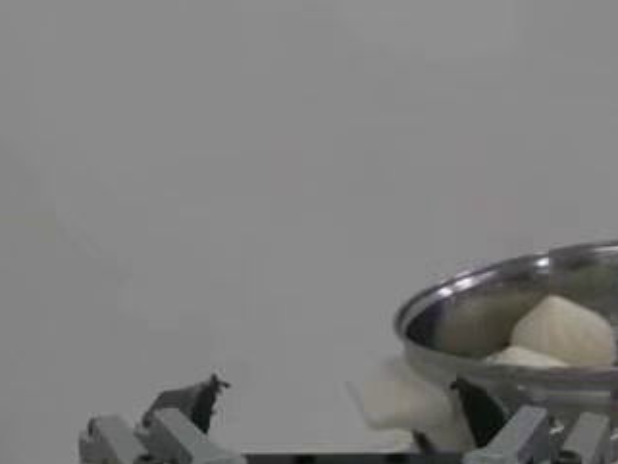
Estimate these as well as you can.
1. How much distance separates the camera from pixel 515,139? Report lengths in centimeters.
Looks like 70.9cm.
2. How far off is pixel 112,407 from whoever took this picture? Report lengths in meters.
Close to 0.683m.
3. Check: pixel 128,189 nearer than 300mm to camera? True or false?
False.
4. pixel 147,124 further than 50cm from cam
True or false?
True.
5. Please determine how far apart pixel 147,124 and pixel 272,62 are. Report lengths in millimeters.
I get 146mm.
